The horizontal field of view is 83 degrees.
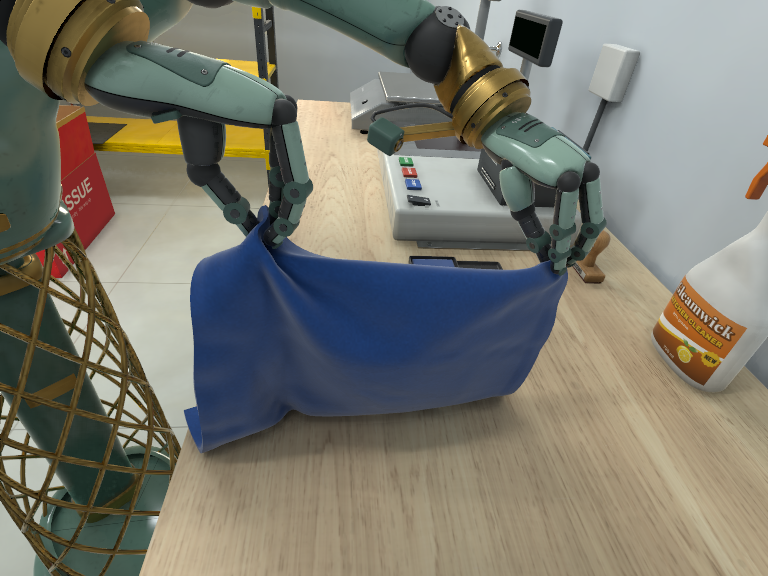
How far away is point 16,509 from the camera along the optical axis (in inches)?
26.88

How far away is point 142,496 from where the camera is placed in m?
1.04

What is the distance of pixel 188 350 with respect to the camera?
1.71m

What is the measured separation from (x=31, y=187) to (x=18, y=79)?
4.45 inches

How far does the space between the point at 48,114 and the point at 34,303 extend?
1.190 feet

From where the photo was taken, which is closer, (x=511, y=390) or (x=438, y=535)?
(x=438, y=535)

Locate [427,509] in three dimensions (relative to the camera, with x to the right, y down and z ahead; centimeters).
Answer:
(3.7, 18.8, 36.8)

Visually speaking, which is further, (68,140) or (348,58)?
(348,58)

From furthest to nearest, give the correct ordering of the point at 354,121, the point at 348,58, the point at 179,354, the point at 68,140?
the point at 348,58 > the point at 68,140 > the point at 179,354 > the point at 354,121

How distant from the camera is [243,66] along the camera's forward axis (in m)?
2.48

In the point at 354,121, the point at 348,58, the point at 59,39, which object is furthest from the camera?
the point at 348,58

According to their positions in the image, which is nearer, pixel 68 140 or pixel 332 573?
pixel 332 573

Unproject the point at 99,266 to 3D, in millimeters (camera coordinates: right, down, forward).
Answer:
(-1379, -104, 2105)

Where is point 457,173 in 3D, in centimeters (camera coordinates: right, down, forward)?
(14.1, -22.0, 83.4)

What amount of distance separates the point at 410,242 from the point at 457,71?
40.3 cm

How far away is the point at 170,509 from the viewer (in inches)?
13.86

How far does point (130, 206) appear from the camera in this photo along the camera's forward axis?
260.9 cm

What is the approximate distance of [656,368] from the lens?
0.53 metres

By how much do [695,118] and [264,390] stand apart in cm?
72.1

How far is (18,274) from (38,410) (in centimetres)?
37.4

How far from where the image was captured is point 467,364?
0.37 m

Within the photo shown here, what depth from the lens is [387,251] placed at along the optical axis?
698 mm

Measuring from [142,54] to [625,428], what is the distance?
508mm
